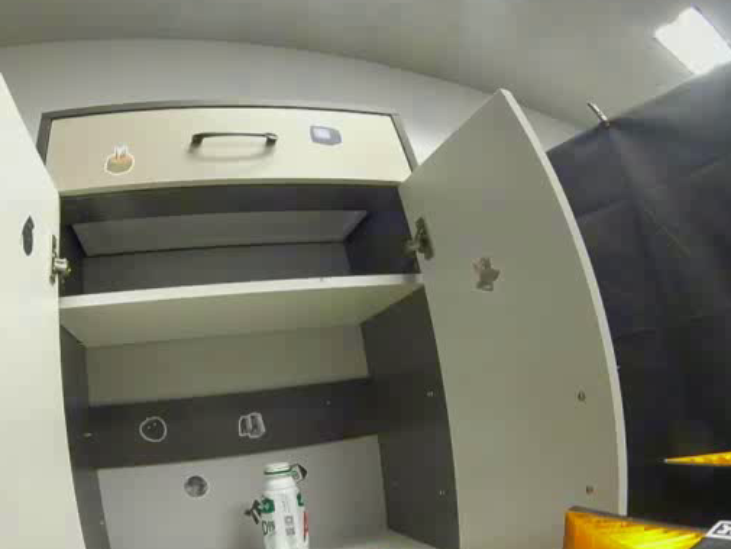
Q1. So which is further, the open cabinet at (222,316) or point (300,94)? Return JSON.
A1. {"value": "point (300,94)"}

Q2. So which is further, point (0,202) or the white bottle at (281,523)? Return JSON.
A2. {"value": "white bottle at (281,523)"}

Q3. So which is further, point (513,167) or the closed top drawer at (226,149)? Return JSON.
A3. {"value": "closed top drawer at (226,149)"}

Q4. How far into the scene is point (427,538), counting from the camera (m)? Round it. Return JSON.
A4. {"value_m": 0.62}

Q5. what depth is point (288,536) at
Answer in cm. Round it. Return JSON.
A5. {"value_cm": 53}

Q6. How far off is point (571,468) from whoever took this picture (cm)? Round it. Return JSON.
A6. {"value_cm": 38}

